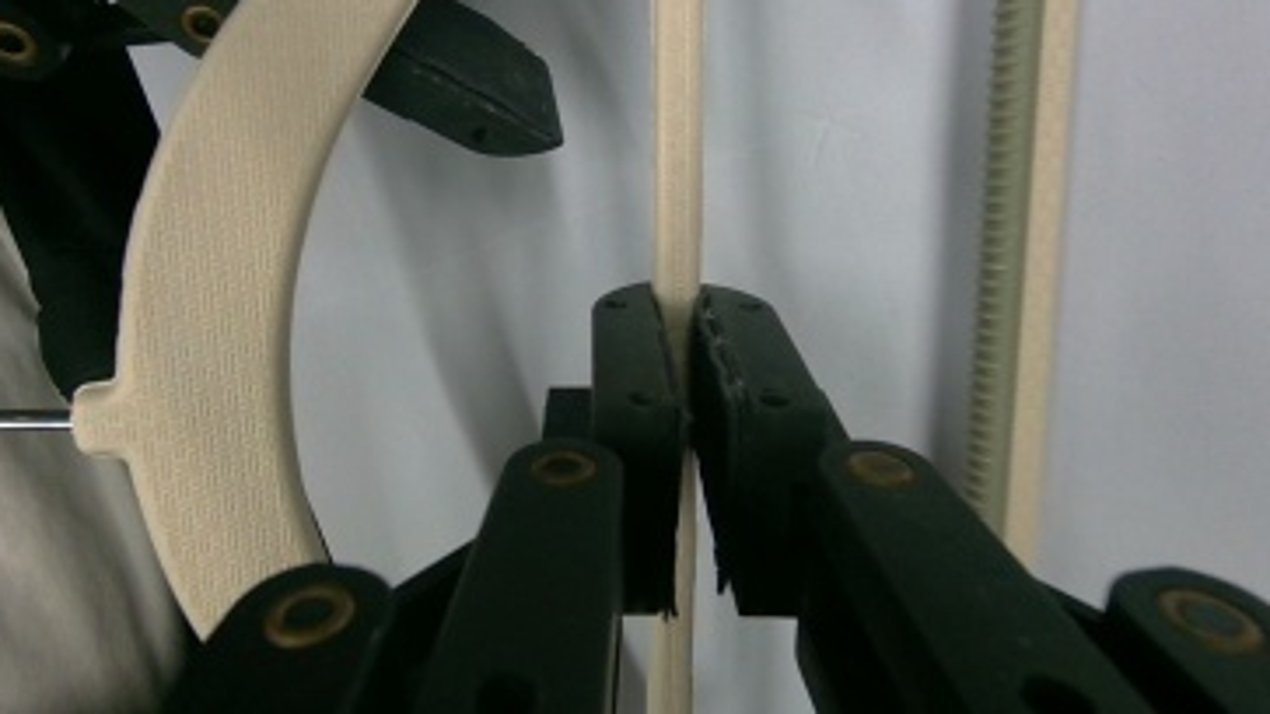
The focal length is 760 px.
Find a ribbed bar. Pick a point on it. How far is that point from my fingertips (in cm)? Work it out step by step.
Where the fingertips would meet: pixel (671, 344), depth ≈ 11.2 cm
Ribbed bar: pixel (1026, 232), depth ≈ 11.7 cm
Forward = object depth - fingertip depth = 11.7 - 11.2 = 0.5 cm
Right of the fingertips ≈ 5.5 cm
Down from the fingertips ≈ -1.7 cm
Distance = √(forward² + right² + down²) = √(0.5² + 5.5² + (-1.7)²) = 5.8 cm
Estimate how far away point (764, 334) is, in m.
0.084
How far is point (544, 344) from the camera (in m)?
0.137
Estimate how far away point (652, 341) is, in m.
0.083
